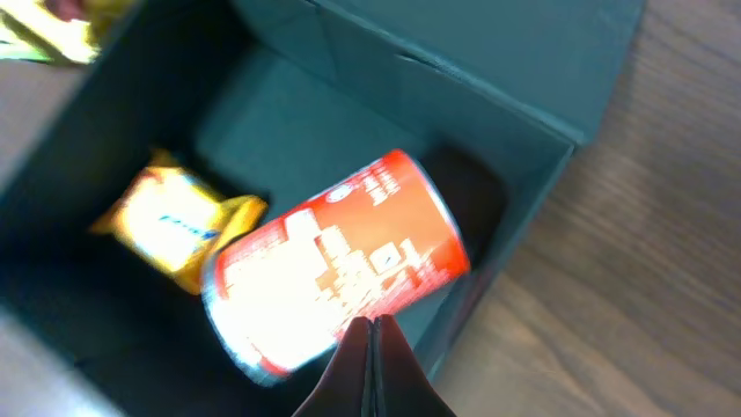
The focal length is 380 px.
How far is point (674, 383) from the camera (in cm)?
19.2
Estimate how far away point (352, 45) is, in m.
0.172
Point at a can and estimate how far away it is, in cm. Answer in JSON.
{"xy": [361, 250], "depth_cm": 14.8}
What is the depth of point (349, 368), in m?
0.066
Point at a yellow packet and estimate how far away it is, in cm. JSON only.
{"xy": [174, 220], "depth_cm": 20.4}
